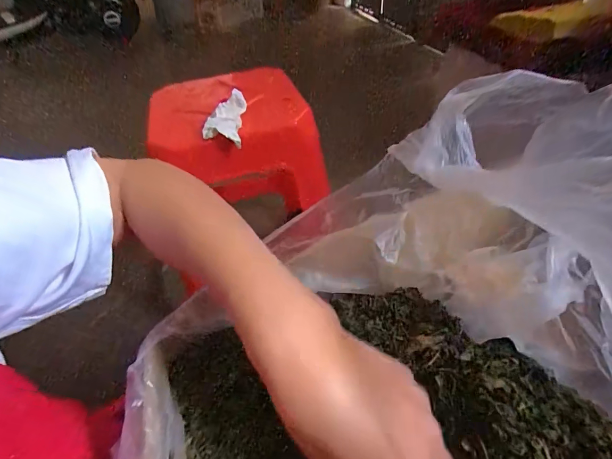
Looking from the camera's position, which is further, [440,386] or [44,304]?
[44,304]

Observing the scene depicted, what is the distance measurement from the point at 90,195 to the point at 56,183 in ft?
0.07

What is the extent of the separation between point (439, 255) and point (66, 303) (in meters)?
0.30

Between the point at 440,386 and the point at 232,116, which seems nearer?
the point at 440,386

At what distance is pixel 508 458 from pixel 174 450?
0.701 feet

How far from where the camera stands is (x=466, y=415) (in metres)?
0.24

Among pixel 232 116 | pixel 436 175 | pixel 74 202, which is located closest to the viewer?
pixel 436 175

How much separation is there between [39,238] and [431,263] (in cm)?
27.2

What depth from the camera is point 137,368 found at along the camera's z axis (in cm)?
26.7

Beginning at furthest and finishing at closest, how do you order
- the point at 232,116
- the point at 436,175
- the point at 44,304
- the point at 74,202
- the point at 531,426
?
the point at 232,116
the point at 44,304
the point at 74,202
the point at 531,426
the point at 436,175

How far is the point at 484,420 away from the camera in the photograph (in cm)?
23.8

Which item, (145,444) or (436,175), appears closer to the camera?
(436,175)

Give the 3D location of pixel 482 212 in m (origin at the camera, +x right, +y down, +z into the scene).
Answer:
(0.130, -0.012, 0.269)

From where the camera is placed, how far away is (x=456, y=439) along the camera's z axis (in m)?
0.24

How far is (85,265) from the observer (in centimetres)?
27.5

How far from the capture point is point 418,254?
0.917ft

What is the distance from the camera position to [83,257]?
0.27 metres

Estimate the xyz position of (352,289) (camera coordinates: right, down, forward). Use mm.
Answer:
(39, 50, 306)

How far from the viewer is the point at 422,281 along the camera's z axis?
0.928 feet

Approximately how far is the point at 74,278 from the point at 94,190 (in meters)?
0.07

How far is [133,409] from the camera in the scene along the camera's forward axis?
242 mm

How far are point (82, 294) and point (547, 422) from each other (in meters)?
0.35

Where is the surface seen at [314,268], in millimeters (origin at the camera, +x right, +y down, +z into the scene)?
(7, 32, 301)
